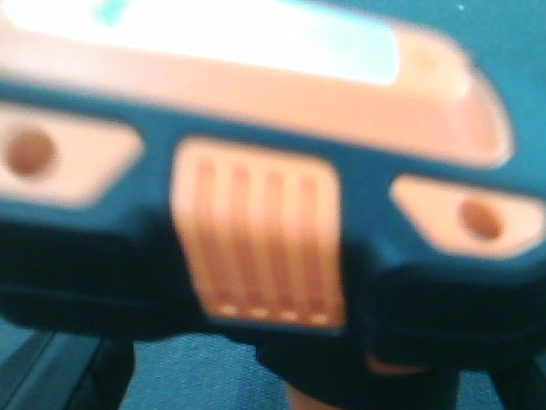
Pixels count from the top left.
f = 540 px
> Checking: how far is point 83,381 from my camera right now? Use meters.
0.079
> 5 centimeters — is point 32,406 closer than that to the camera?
no
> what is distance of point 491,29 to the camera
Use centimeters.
47.4
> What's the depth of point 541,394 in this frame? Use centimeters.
7.6
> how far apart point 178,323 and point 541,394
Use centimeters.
5.1
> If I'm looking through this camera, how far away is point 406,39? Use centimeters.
6.7
